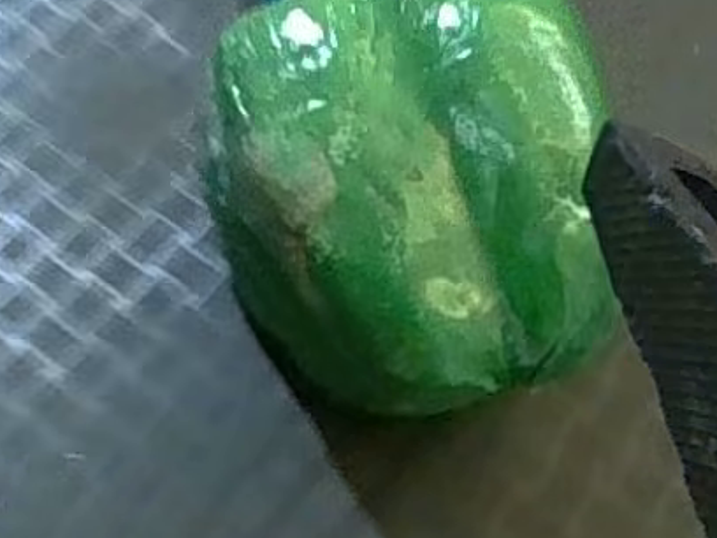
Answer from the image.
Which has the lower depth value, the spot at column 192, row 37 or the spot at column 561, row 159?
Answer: spot at column 561, row 159
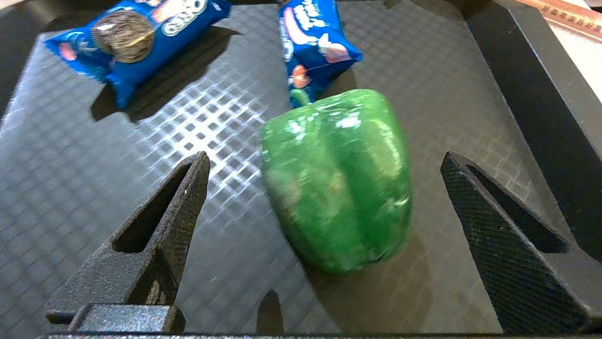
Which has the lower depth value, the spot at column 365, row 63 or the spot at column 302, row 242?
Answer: spot at column 302, row 242
